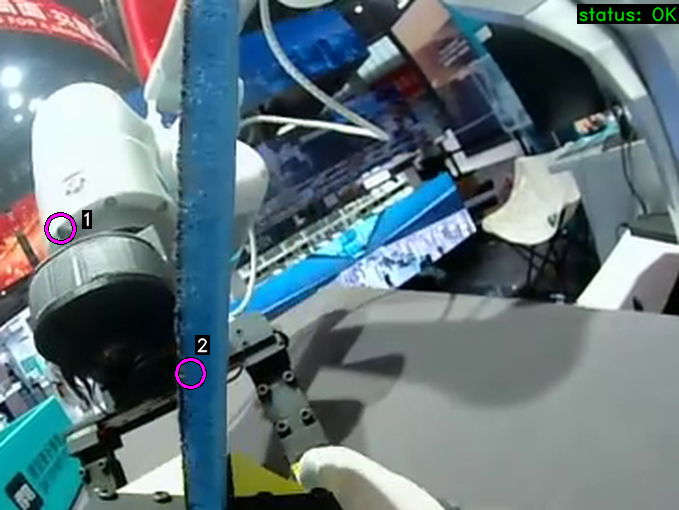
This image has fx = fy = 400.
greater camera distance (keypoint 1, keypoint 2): keypoint 1
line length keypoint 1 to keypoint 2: 18 cm
